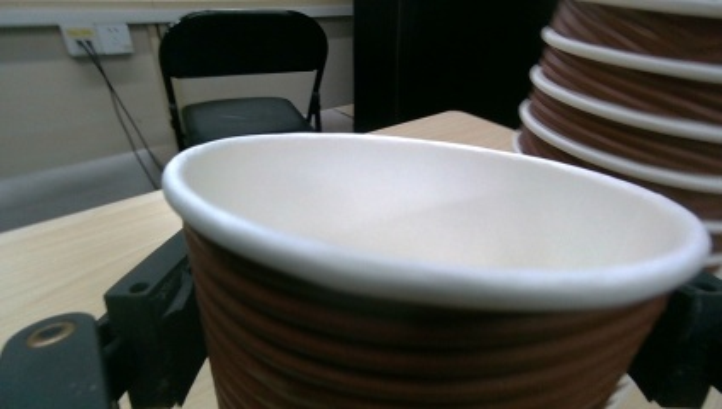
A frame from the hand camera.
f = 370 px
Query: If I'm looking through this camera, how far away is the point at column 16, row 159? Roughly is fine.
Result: Approximately 113 cm.
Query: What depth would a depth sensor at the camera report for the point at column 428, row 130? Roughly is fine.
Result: 61 cm from the camera.
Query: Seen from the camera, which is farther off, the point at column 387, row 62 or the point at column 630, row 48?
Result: It would be the point at column 387, row 62.
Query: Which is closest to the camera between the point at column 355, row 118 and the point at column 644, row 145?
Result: The point at column 644, row 145 is nearer the lens.
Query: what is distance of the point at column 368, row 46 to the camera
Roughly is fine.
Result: Roughly 144 cm from the viewpoint.
